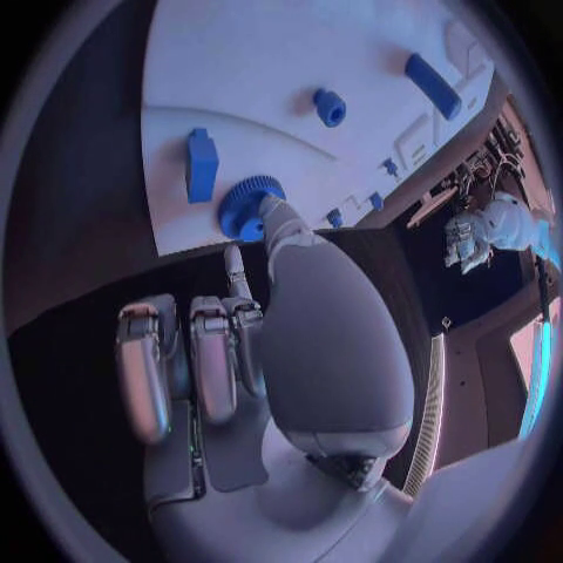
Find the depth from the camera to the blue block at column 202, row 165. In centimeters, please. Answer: Somewhere near 5.7 centimeters.
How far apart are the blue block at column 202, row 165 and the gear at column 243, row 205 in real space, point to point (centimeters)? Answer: Roughly 5.9 centimeters in a straight line.
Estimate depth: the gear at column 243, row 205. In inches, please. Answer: I'd estimate 4.5 inches.
